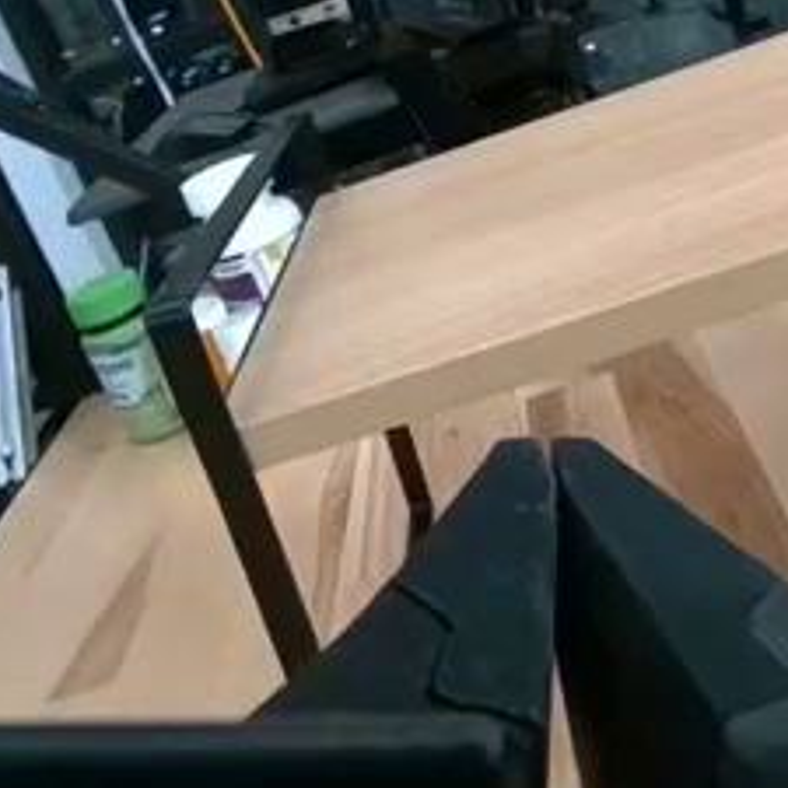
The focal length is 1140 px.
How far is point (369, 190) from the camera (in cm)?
42.2
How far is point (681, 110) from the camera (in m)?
0.37
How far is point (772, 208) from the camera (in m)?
0.27
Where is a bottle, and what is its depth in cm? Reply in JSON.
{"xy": [106, 302], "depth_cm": 65.8}
